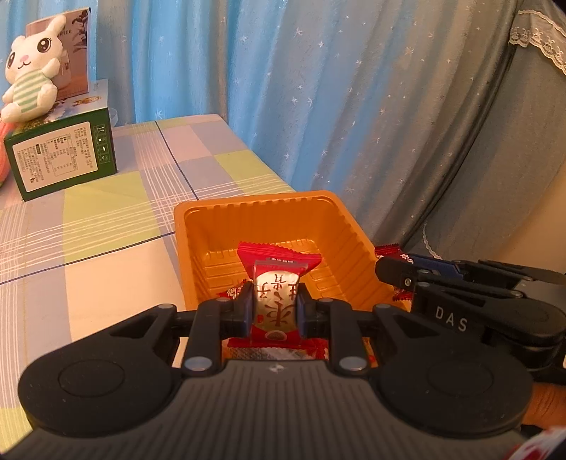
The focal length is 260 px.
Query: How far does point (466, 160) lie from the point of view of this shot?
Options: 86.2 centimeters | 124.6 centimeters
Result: 86.2 centimeters
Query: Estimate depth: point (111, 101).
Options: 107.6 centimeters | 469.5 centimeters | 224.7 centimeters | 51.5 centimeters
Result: 51.5 centimeters
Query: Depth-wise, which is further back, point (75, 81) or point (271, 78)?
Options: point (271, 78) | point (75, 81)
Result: point (271, 78)
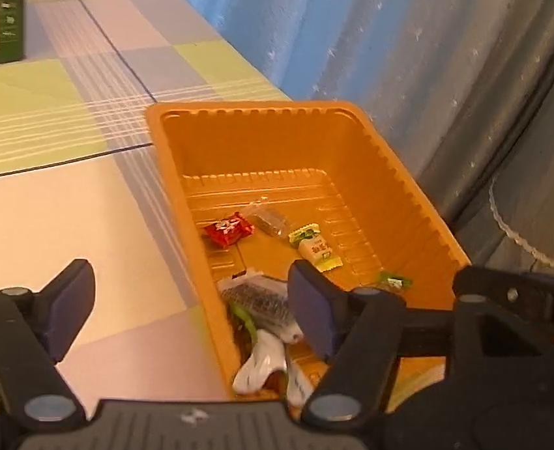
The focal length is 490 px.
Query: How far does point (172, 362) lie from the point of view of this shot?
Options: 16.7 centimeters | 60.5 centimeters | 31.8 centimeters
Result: 31.8 centimeters
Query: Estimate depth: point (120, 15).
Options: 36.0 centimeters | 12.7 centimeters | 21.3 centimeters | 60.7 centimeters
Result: 60.7 centimeters
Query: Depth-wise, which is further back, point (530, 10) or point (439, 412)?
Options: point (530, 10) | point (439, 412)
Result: point (530, 10)
